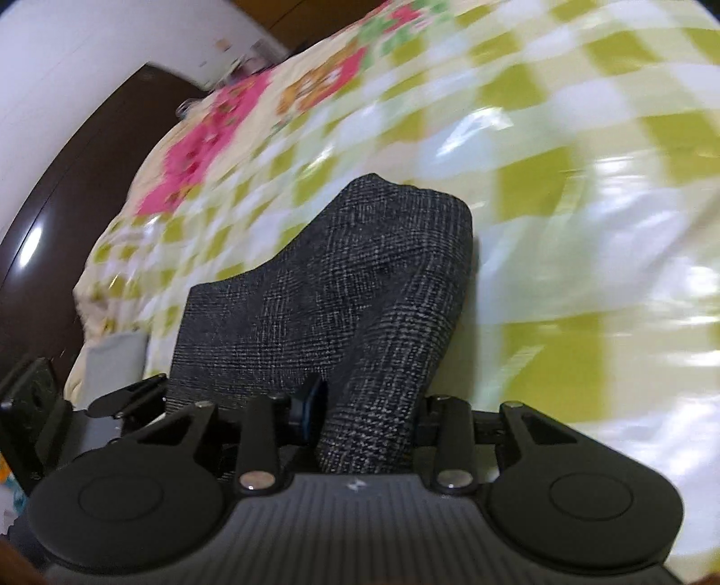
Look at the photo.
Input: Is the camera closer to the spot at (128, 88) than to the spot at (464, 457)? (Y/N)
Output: N
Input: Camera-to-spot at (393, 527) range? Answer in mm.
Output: 45mm
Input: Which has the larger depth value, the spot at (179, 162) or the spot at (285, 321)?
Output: the spot at (179, 162)
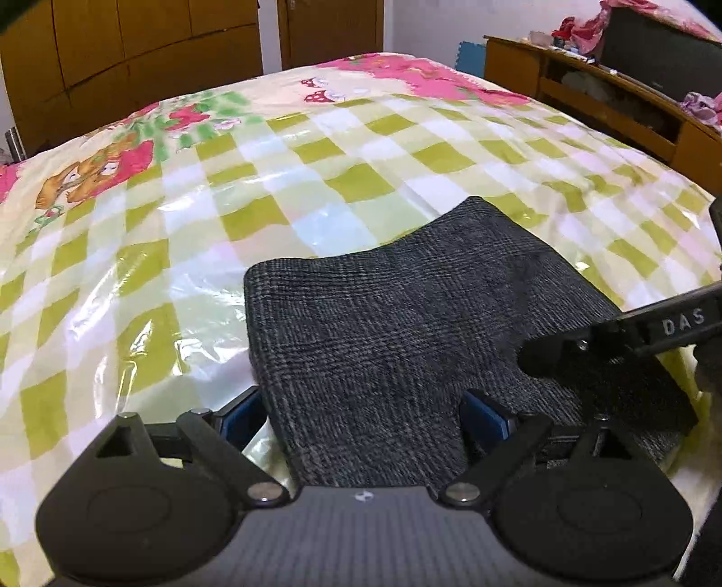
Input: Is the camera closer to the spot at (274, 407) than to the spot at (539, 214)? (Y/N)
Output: Y
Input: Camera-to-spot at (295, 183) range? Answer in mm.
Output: 315mm
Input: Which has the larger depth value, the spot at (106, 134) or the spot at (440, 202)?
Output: the spot at (106, 134)
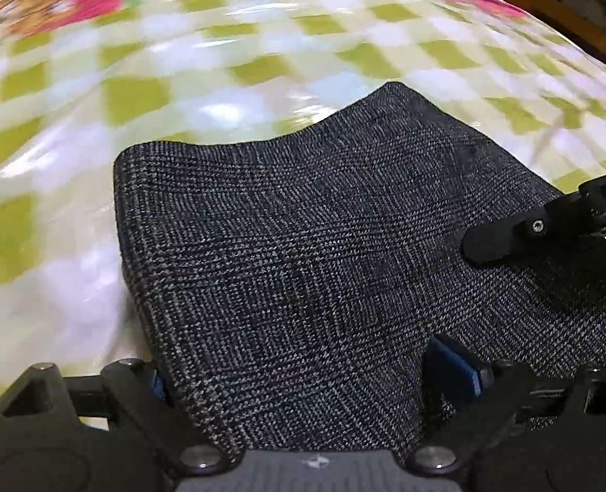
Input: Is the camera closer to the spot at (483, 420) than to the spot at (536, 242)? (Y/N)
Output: Y
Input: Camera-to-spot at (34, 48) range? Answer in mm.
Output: 325mm
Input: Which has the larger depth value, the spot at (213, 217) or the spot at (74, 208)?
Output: the spot at (74, 208)
